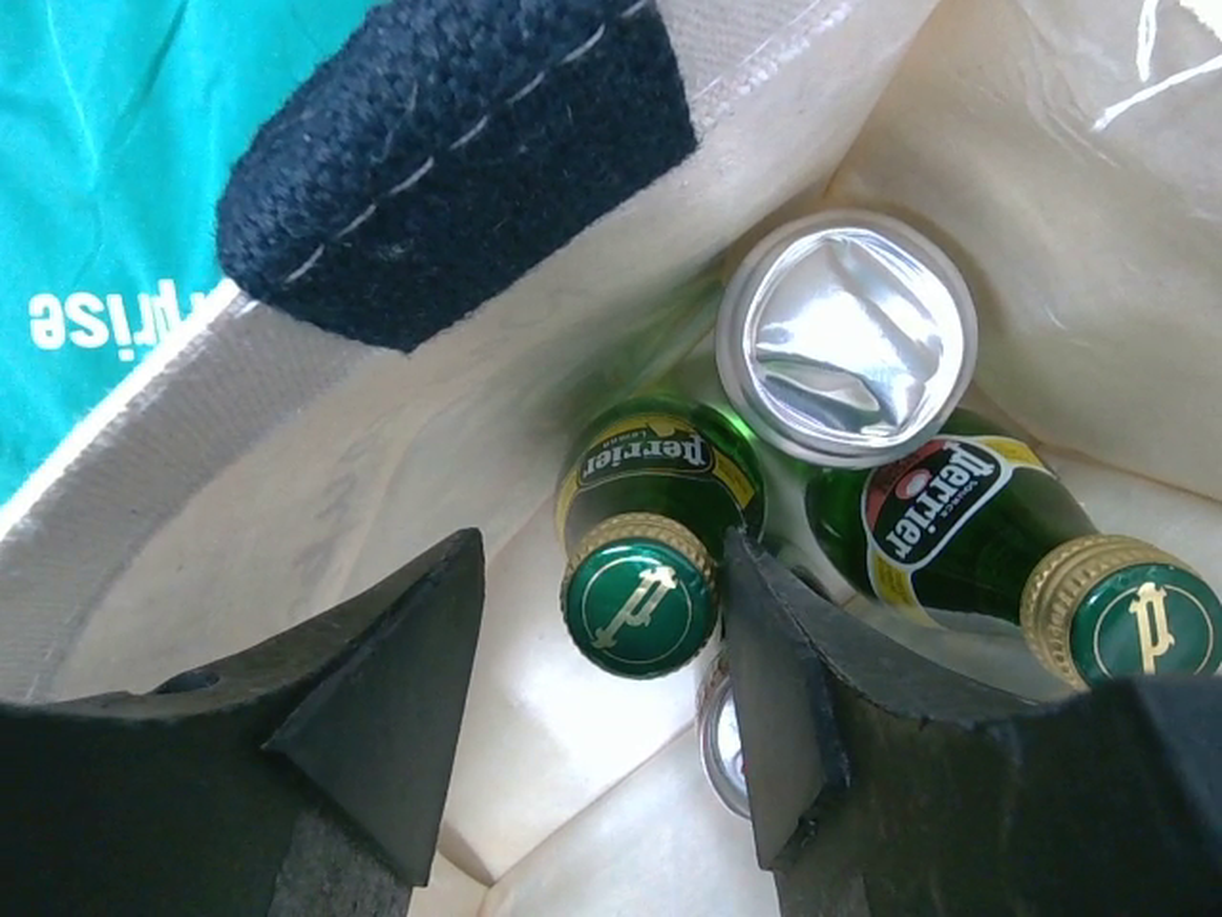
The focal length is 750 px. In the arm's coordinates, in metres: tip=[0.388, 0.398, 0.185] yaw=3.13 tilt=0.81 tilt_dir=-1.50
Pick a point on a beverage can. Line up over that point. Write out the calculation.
Beverage can: at (846, 319)
Where the gripper would land: (598, 547)
Offset right in the image ≈ 0.049 m
Offset up in the image ≈ 0.047 m
Image right, in the arm's axes = (cos(yaw), sin(yaw)) = (cos(3.13), sin(3.13)) = (-1.000, 0.012)
Image up, in the arm's axes = (-sin(yaw), cos(yaw)) = (-0.012, -1.000)
Move = offset right × image right + offset up × image up = 0.049 × (-1.000, 0.012) + 0.047 × (-0.012, -1.000) = (-0.050, -0.046) m
New position = tip + move = (0.388, 0.398) + (-0.050, -0.046) = (0.338, 0.352) m
Length of the move = √((-0.050)² + (-0.046)²) = 0.068 m
Lined up already (within 0.02 m)? 0.068 ≥ 0.02, so no
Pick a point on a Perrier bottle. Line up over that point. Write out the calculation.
Perrier bottle: at (965, 526)
Where the gripper would land: (598, 547)
Offset right in the image ≈ 0.080 m
Offset up in the image ≈ 0.002 m
Image right, in the arm's axes = (cos(yaw), sin(yaw)) = (cos(3.13), sin(3.13)) = (-1.000, 0.012)
Image up, in the arm's axes = (-sin(yaw), cos(yaw)) = (-0.012, -1.000)
Move = offset right × image right + offset up × image up = 0.080 × (-1.000, 0.012) + 0.002 × (-0.012, -1.000) = (-0.080, -0.001) m
New position = tip + move = (0.388, 0.398) + (-0.080, -0.001) = (0.308, 0.397) m
Length of the move = √((-0.080)² + (-0.001)²) = 0.080 m
Lined up already (within 0.02 m)? 0.080 ≥ 0.02, so no
